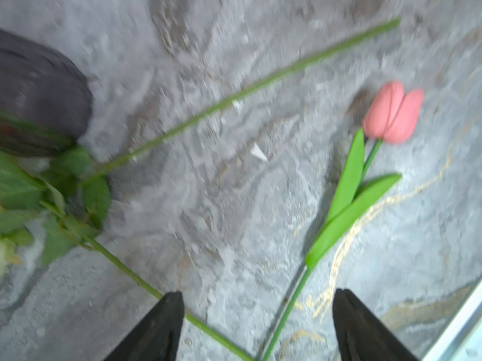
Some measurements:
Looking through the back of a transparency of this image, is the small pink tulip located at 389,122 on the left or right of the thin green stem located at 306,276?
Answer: left
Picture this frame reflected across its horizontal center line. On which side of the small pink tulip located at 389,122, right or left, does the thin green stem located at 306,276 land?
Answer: left
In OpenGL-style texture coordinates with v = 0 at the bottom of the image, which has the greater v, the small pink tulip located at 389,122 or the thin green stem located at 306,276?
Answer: the small pink tulip
